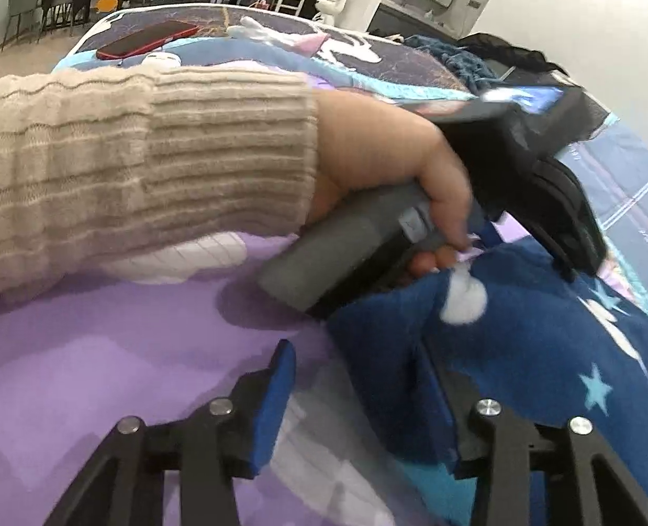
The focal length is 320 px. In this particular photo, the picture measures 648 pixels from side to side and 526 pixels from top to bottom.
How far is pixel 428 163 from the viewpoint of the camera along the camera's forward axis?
0.391 feet

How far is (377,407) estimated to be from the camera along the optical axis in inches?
4.79

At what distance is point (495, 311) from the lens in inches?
5.34

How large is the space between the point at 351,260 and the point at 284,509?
0.101 meters

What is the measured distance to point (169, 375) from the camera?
12.1 cm

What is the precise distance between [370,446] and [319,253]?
0.084 metres

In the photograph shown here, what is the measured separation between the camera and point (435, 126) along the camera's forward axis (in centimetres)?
11.8

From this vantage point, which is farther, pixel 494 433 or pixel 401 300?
pixel 401 300

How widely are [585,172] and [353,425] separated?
3.464ft

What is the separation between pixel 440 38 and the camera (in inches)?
102.42

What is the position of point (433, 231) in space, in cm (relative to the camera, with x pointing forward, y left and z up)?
(13.7, -4.8, 1.4)

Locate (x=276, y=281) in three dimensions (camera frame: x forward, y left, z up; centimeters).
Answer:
(12.5, 1.8, -0.7)

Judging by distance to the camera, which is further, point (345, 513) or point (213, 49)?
point (213, 49)

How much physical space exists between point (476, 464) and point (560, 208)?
0.131m

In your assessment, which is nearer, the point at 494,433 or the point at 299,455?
the point at 494,433

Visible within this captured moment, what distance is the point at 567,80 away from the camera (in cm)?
88.1

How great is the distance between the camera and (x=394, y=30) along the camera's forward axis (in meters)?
2.492

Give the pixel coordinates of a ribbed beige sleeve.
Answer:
(119, 162)

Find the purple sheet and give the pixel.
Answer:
(66, 367)
